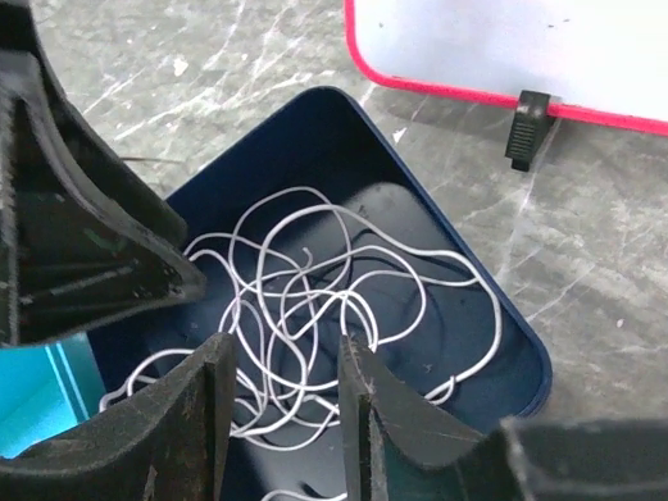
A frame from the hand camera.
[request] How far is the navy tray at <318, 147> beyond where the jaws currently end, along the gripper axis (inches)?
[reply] 7.1
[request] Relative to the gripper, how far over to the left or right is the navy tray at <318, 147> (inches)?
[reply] right: 0.4
